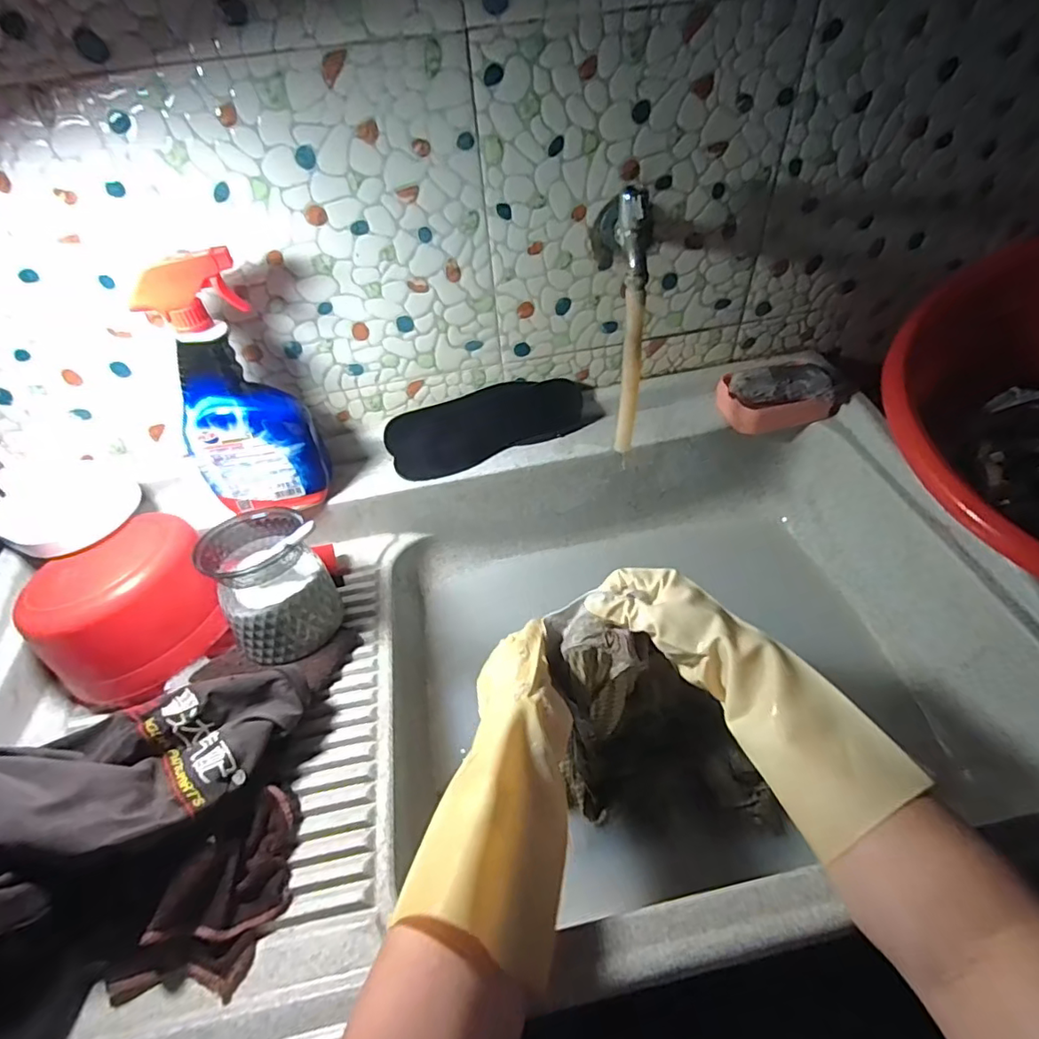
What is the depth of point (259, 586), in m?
0.484
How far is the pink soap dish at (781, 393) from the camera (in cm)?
66.1
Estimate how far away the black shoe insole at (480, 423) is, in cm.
66.2
